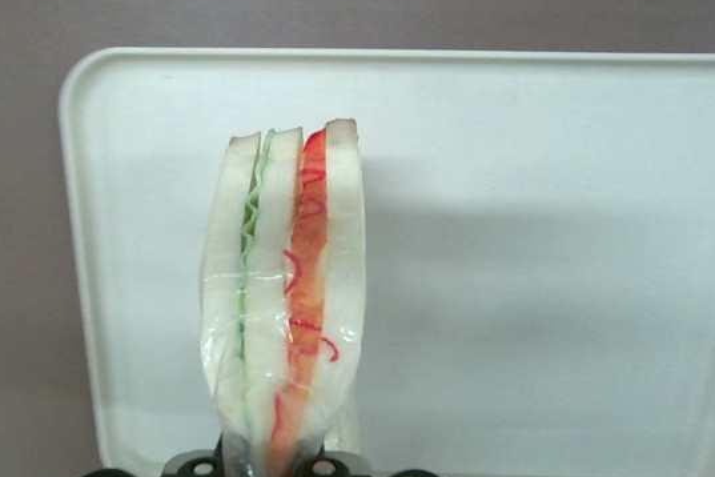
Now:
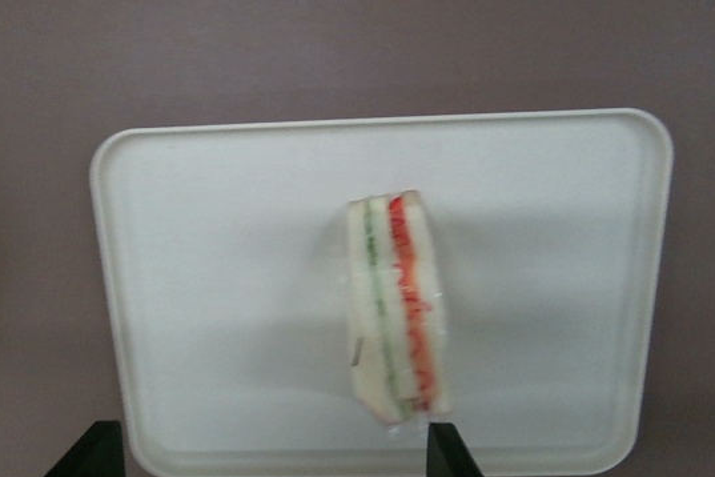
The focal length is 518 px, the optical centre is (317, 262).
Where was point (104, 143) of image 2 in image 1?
[79, 64]
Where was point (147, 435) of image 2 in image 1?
[119, 438]
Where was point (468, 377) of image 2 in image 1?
[520, 391]
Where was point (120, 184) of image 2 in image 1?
[98, 121]
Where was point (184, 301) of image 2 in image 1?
[173, 276]
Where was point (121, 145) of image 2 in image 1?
[102, 69]
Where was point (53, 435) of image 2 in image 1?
[5, 431]
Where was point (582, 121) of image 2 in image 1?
[705, 71]
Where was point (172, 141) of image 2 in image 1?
[168, 68]
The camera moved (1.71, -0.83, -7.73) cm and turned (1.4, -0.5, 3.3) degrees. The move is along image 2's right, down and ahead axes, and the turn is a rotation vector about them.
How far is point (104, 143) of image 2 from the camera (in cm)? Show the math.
In image 1: (79, 64)
Lens distortion: small
With the camera's turn undone = (79, 64) rotated by (-1.4, 0.5, -3.3) degrees = (76, 93)
Parallax in y = 93 - 143 = -50 px
Pixels from centre = 93 - 262 = -169 px
Depth = (focal length * move down - pixels from centre * move ahead) / parallax = (518 * (-0.83) - (-169) * (-7.73)) / (-50) = (-429.94 - 1306.37) / (-50) = -1736.31 / (-50) = 34.7 cm
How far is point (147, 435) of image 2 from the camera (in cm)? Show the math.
In image 1: (119, 438)
Lens distortion: small
With the camera's turn undone = (119, 438) rotated by (-1.4, 0.5, -3.3) degrees = (133, 463)
Parallax in y = 463 - 435 = 28 px
Pixels from centre = 463 - 262 = 201 px
Depth = (focal length * move down - pixels from centre * move ahead) / parallax = (518 * (-0.83) - 201 * (-7.73)) / 28 = (-429.94 - (-1553.73)) / 28 = 1123.79 / 28 = 40.1 cm
